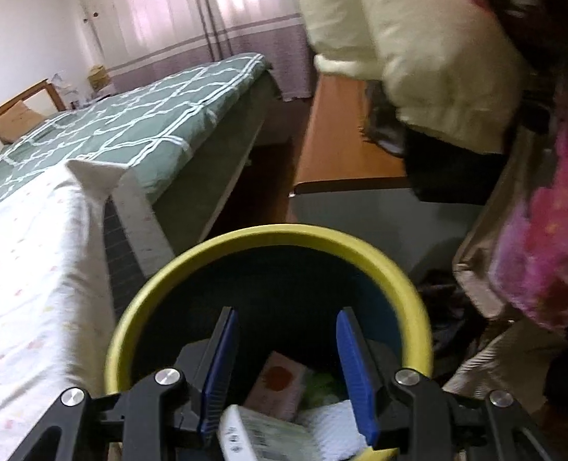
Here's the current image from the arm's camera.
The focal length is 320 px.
**camera to the spot at pixel (101, 170) distance pls
I need it in centimeters.**
45.4 centimeters

**Which one is farther, camera-wise: the spot at pixel (41, 158) or the spot at pixel (390, 215)?**
the spot at pixel (41, 158)

**The spot at pixel (519, 251) is how far from the camera, in centimeters?**
16.3 centimeters

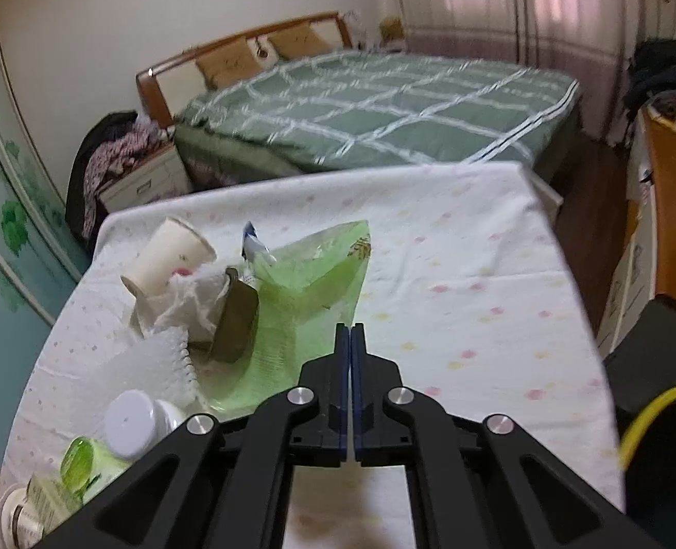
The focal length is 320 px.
**camera to the spot at pixel (572, 246) distance pls
I need it in centimeters.**
125.2 centimeters

**Which one is farther, camera-wise: the spot at pixel (204, 290) or the spot at pixel (185, 18)?**
the spot at pixel (185, 18)

**The spot at pixel (553, 432) is how far from the camera, in centimeters?**
14.9 centimeters

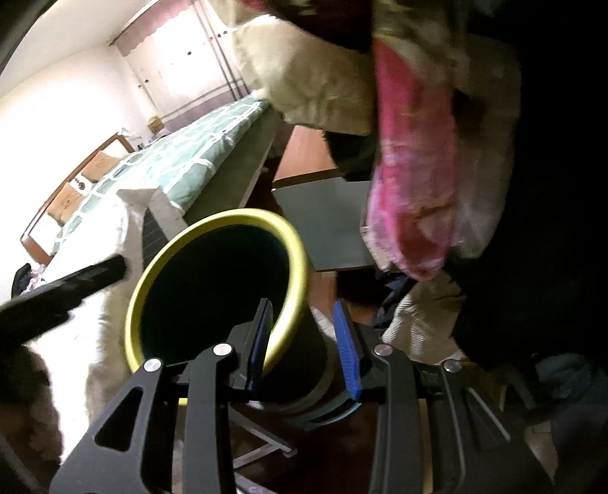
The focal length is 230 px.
**camera to the spot at pixel (173, 350) distance pls
I need it in centimeters.**
26.1 centimeters

**Which one is farther, camera-wise: the spot at pixel (212, 366) or the spot at pixel (159, 232)?**
the spot at pixel (159, 232)

**The spot at pixel (402, 268) is how far from the camera, in centimeters?**
15.9 centimeters

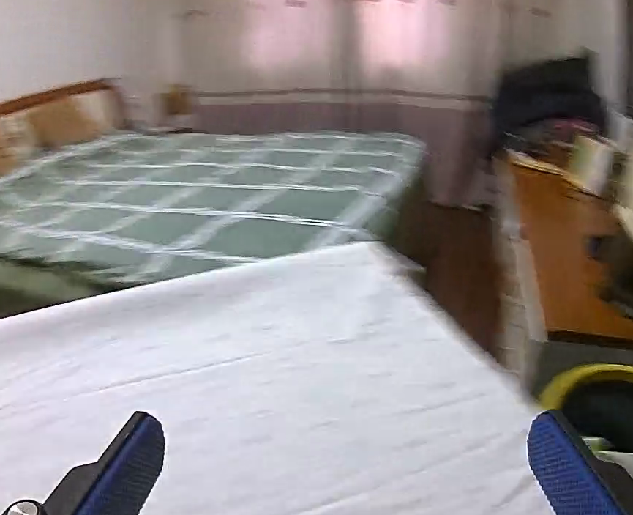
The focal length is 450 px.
**camera to the spot at pixel (609, 401) distance pls
I need it in centimeters.**
43.8 centimeters

**Which one is farther, camera-wise: the spot at pixel (313, 354) or the spot at pixel (492, 340)?**
the spot at pixel (492, 340)

**The spot at pixel (292, 325) is how far from the camera, in centimeters?**
47.1 centimeters

